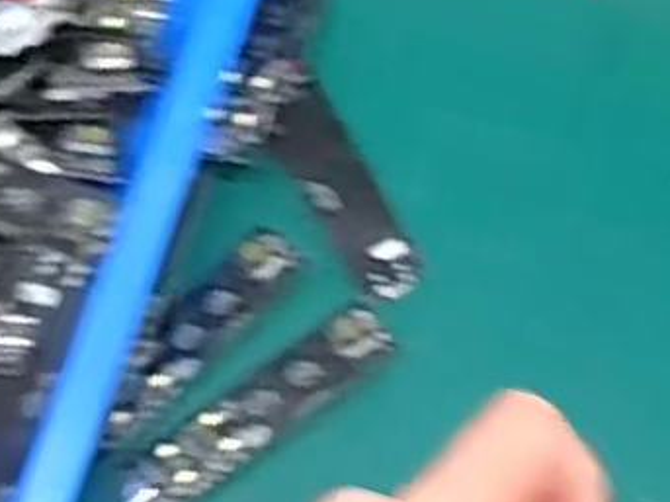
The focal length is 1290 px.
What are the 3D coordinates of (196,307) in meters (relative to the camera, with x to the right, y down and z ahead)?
(-0.043, 0.018, 0.405)

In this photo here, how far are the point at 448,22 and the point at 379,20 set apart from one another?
2.5 centimetres

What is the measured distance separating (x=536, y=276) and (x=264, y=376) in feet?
0.328

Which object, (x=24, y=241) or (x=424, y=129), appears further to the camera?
(x=424, y=129)

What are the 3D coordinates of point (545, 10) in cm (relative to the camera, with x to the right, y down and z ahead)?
(7.6, -8.6, 45.9)

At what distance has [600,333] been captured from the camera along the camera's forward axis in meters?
0.434

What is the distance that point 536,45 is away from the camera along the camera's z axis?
0.456 metres

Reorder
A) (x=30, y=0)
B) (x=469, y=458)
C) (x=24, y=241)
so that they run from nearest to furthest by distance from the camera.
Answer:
(x=469, y=458) → (x=24, y=241) → (x=30, y=0)

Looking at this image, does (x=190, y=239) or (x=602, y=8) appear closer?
(x=190, y=239)

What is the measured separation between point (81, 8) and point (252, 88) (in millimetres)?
61

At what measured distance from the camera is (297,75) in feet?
1.440

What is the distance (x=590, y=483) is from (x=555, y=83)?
20.1 centimetres

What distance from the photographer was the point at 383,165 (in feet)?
1.425

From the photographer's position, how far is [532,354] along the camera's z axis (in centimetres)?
43.5

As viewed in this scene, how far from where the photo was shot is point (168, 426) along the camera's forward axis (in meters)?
0.394

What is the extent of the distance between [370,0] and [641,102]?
10.2 cm

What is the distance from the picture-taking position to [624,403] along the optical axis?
0.434 m

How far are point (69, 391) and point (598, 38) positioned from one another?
0.223 m

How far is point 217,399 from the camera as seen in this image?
39.8cm

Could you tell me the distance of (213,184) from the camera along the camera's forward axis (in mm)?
419

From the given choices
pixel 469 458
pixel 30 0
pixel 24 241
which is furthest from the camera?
pixel 30 0

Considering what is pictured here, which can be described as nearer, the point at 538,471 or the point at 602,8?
the point at 538,471

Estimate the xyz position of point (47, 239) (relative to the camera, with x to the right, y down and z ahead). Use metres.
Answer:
(-0.084, -0.003, 0.382)
